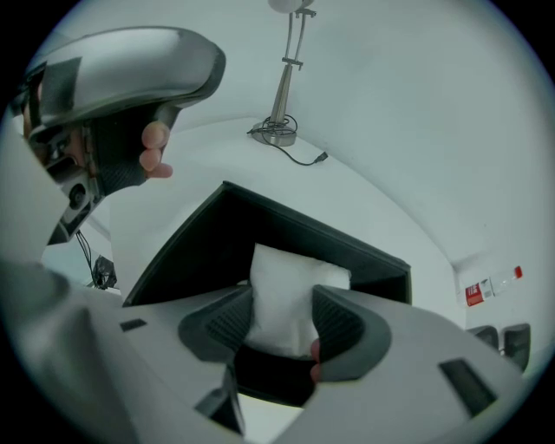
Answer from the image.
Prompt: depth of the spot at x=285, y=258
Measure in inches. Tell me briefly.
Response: From the viewpoint of this photo, the spot at x=285, y=258 is 5 in away.

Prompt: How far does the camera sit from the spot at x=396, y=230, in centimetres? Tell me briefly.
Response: From the viewpoint of this photo, the spot at x=396, y=230 is 26 cm away.

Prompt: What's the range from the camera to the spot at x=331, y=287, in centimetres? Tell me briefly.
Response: In this image, the depth of the spot at x=331, y=287 is roughly 10 cm.

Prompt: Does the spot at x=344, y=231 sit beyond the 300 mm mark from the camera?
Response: No

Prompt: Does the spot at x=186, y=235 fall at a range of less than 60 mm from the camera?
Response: No

